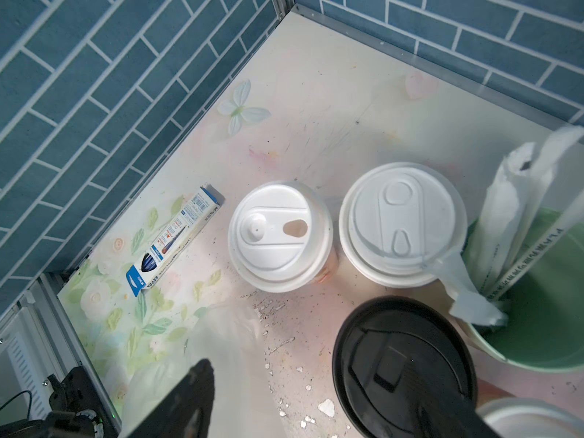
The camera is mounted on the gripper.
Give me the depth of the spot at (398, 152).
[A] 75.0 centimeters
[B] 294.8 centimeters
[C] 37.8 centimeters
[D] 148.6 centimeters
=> C
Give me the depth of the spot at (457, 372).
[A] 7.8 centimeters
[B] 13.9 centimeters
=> B
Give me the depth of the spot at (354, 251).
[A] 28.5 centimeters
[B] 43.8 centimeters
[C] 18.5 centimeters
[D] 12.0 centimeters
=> C
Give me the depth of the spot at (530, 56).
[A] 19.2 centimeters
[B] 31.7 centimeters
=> B
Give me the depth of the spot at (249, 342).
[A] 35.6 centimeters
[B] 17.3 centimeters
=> A
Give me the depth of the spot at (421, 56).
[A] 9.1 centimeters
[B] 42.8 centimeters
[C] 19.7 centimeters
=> B
